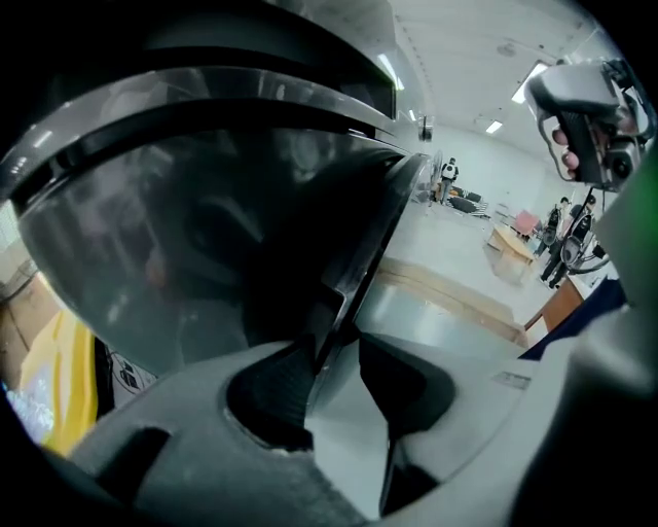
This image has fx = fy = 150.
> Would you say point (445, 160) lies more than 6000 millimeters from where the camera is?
No
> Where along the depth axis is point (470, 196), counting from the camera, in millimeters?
About 3557 millimeters.
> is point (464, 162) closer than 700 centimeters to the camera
Yes
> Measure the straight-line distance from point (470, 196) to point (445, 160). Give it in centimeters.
~135.2 centimeters
